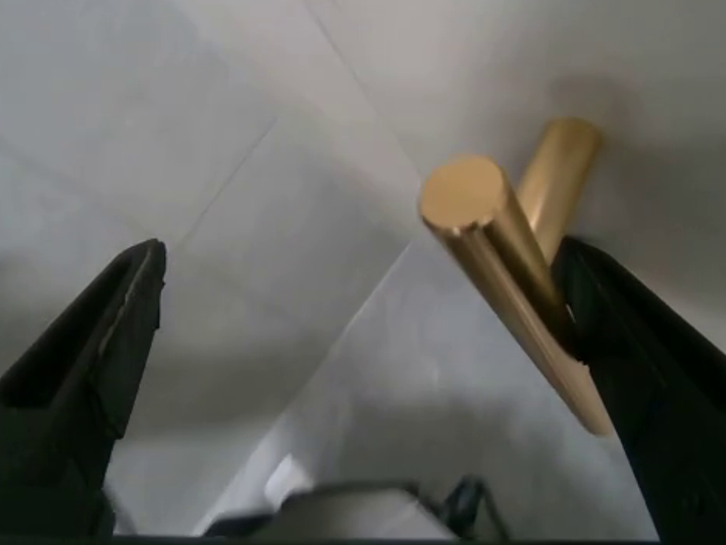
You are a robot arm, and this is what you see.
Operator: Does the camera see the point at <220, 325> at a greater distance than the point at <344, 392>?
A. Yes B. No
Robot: B
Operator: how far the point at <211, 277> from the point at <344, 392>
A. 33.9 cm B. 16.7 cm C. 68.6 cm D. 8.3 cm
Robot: A
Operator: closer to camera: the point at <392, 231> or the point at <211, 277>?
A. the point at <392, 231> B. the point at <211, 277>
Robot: B
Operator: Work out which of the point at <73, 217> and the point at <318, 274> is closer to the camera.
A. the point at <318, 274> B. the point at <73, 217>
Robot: B
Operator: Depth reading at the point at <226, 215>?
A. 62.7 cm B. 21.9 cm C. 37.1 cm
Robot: A
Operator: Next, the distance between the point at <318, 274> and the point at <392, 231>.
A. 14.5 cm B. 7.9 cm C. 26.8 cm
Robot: A
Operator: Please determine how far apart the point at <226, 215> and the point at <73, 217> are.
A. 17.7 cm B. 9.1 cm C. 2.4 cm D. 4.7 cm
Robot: A
